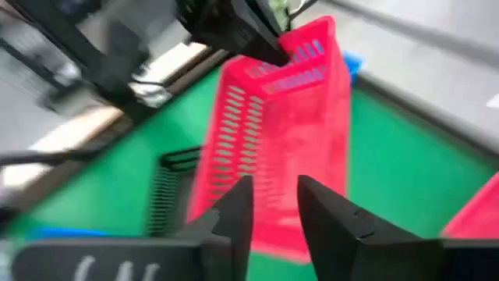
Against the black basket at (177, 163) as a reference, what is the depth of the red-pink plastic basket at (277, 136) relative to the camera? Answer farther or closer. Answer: closer
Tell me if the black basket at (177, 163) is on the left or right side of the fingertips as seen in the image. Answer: left
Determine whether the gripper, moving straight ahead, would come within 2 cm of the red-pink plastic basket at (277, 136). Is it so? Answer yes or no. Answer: No
